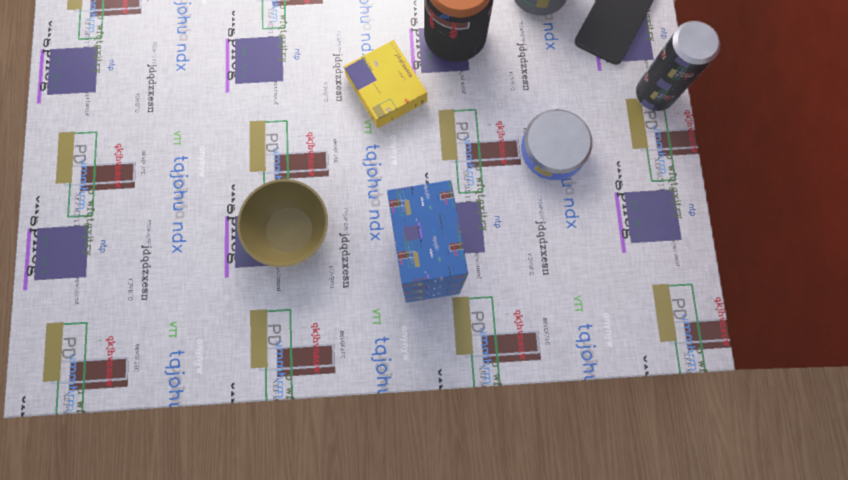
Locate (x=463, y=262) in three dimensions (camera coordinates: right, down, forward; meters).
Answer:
(0.039, 0.022, 0.623)

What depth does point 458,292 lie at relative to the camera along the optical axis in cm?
75.5

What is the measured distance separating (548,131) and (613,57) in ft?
0.499

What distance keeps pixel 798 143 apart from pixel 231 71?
933 millimetres

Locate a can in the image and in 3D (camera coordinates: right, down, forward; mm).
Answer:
(678, 65), at (288, -197, 712)

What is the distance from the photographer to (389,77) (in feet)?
2.635

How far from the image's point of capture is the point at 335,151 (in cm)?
81.2

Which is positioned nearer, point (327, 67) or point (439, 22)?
point (439, 22)

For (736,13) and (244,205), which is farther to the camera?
(736,13)

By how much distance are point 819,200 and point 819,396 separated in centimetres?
75.9

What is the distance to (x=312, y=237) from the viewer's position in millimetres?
780

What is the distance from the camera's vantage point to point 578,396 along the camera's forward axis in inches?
61.10

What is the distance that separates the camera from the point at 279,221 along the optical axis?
0.788m

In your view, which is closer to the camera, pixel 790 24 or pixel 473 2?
pixel 473 2

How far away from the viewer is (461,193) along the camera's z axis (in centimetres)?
80.0

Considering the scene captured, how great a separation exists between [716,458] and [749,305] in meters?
0.468

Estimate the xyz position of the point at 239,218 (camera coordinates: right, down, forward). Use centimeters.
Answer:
(-21.9, -2.6, 74.9)

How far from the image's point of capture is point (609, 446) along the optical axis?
1.527m
